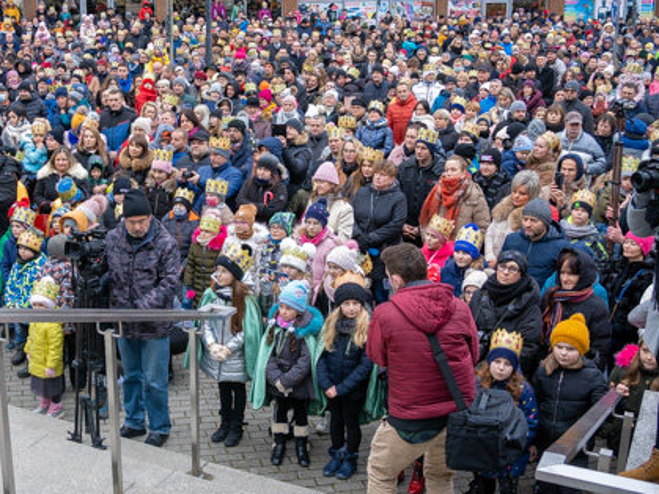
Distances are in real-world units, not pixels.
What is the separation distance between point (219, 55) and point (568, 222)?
1479cm

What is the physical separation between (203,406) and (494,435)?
3658 mm

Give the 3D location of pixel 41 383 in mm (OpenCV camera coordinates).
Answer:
(-2392, 1140, 7201)

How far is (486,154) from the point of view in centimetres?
971

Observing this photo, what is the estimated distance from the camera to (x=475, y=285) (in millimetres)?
7081

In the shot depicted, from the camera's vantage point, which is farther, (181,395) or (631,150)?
(631,150)

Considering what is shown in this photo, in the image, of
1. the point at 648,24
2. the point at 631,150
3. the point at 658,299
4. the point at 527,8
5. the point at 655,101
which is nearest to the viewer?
the point at 658,299

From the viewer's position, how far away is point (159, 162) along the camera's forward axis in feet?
30.9

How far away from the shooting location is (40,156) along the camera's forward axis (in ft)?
34.4

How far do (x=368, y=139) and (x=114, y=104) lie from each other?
3666 mm

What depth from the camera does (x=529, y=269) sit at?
24.6 ft

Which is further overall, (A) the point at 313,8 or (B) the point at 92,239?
(A) the point at 313,8

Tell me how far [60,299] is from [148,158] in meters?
3.60

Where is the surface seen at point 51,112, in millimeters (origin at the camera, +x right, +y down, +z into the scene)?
(-4385, -2125, 13549)

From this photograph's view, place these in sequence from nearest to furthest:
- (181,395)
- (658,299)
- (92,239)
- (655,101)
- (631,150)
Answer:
(658,299), (92,239), (181,395), (631,150), (655,101)

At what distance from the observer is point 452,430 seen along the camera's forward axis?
16.7 ft

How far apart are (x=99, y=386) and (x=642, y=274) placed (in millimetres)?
4295

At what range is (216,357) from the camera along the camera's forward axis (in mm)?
6965

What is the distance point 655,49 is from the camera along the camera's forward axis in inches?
974

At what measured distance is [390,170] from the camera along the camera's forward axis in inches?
357

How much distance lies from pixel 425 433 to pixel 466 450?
23 cm

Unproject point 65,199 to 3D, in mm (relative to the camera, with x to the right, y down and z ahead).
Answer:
(-2822, -510, 9231)

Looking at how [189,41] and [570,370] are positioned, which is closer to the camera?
[570,370]
